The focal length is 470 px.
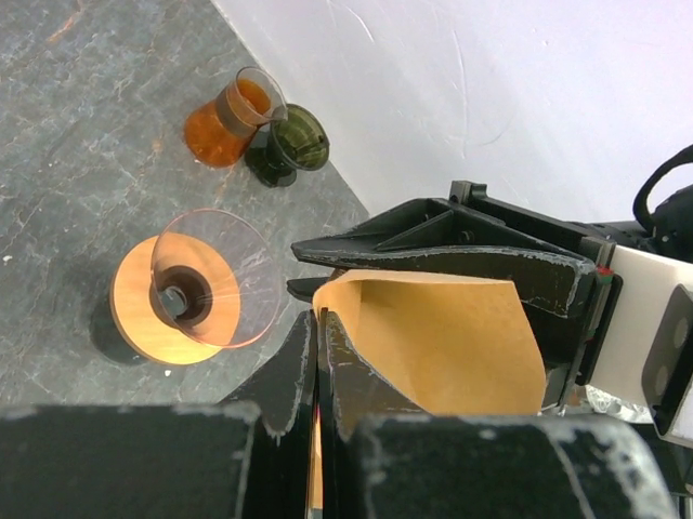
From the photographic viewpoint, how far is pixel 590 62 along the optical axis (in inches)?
24.59

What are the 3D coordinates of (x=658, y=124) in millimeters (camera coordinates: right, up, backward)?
(413, 179, -635)

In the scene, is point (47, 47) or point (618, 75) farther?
point (618, 75)

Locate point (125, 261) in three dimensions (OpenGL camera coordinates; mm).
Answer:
(-189, -1, -390)

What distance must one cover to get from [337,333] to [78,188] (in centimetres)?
51.2

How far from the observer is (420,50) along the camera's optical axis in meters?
0.71

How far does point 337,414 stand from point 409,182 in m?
0.81

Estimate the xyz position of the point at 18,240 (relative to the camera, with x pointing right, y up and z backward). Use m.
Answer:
(-0.337, 0.020, -0.461)

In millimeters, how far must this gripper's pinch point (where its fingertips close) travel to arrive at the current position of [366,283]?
25

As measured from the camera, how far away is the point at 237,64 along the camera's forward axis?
0.74 meters

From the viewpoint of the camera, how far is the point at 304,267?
0.72 meters

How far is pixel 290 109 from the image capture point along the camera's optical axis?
67.8 centimetres

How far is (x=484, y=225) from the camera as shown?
0.701 feet

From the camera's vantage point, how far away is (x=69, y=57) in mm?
553

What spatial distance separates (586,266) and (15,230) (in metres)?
0.52

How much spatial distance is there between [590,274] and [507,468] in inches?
6.47

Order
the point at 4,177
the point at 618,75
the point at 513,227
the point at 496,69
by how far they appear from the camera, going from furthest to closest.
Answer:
the point at 496,69
the point at 618,75
the point at 4,177
the point at 513,227

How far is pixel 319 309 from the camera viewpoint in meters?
0.14

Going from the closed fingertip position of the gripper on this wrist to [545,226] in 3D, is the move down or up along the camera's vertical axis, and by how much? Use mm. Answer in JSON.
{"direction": "up", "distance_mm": 33}

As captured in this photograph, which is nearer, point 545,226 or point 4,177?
point 545,226

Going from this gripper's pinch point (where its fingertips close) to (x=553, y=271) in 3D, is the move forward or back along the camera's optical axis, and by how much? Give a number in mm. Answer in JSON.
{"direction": "forward", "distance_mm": 28}

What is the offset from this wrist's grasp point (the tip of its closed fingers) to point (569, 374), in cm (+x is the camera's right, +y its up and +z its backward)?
(9.8, -2.7, -4.2)

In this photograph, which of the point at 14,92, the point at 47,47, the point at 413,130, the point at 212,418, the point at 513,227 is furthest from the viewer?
the point at 413,130

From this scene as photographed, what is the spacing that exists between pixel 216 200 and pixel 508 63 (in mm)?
453

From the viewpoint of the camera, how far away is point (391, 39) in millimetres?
716

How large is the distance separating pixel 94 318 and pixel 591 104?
0.69m

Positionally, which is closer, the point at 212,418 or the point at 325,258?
the point at 212,418
